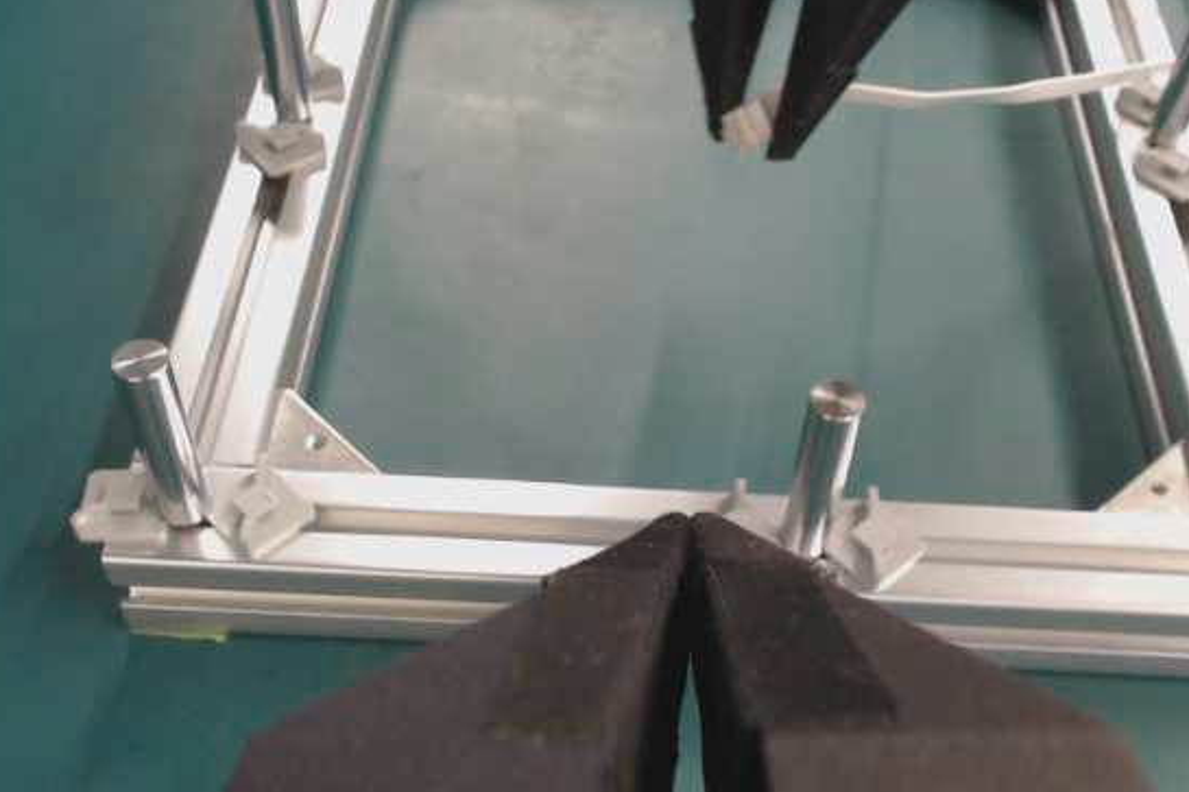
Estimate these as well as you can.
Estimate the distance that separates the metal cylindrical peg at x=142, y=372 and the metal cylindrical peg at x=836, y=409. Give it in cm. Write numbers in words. Fourteen centimetres.
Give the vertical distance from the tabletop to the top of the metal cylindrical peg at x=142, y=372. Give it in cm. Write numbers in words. Eight centimetres.
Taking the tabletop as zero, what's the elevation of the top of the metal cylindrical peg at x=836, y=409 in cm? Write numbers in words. Eight centimetres.
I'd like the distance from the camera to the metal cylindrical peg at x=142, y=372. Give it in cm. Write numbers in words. Twenty-nine centimetres.
